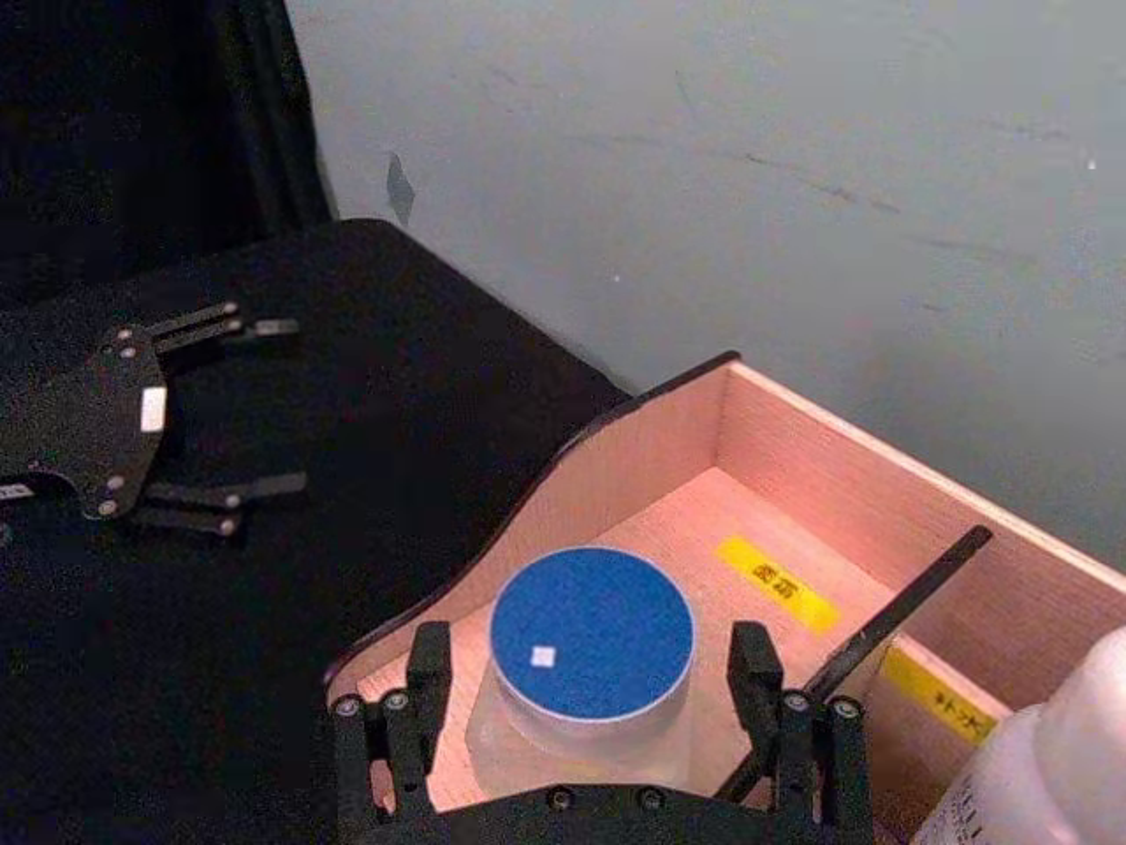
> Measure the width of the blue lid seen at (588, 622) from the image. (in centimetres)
4.9 centimetres
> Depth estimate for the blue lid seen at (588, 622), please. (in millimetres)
170 millimetres
